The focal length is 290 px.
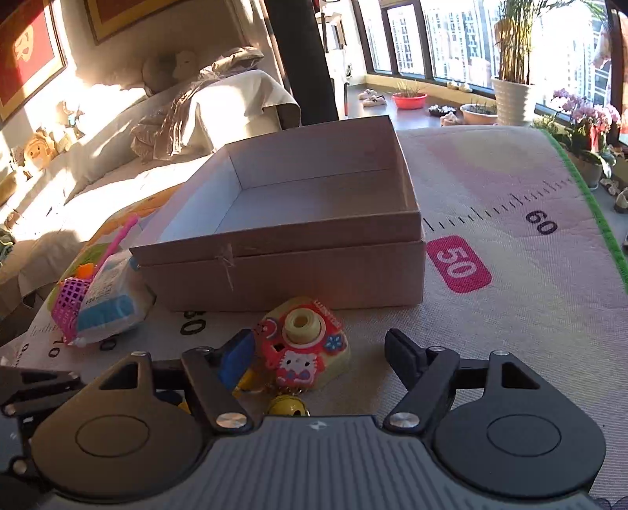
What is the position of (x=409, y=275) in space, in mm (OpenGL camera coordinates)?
(52, -5, -161)

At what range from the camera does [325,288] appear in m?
0.177

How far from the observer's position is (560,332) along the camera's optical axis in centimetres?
13.1

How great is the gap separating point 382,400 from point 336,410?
0.024m

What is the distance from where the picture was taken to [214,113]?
0.770 m

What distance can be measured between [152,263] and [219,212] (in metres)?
0.131

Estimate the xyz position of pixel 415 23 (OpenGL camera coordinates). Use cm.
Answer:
(100.8, 249.9, -212.6)

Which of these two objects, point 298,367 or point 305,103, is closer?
point 298,367

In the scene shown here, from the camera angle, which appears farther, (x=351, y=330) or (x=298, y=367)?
(x=351, y=330)

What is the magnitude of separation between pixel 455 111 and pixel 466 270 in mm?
2374

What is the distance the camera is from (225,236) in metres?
0.159

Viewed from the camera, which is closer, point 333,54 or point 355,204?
point 355,204

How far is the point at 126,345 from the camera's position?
0.207 meters

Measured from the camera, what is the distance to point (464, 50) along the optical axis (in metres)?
1.882

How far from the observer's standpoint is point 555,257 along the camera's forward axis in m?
0.170

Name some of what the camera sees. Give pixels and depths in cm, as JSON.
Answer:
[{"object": "dark pillar", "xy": [302, 59], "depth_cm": 111.6}, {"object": "white planter", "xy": [512, 100], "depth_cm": 124.5}, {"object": "brown throw", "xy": [188, 98], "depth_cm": 76.1}, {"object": "pale sofa", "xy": [117, 156], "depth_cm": 119.0}, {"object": "red bowl", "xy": [409, 100], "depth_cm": 224.4}]

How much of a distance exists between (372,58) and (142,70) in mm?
3157

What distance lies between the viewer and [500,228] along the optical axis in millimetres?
210
